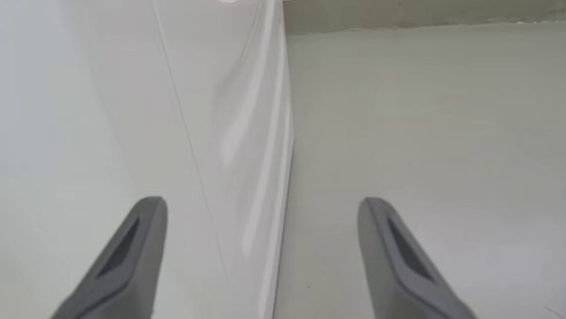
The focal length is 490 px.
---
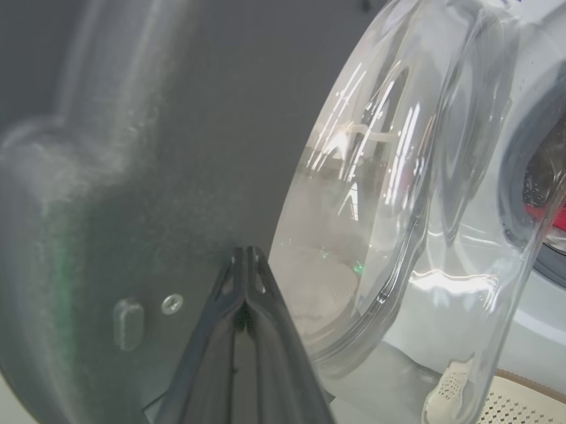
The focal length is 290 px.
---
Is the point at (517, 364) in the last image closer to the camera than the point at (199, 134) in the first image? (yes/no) No.
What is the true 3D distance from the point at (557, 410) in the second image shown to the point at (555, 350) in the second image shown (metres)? Approximately 0.103 metres.
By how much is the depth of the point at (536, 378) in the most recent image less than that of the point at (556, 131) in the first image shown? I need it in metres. 0.192 metres.
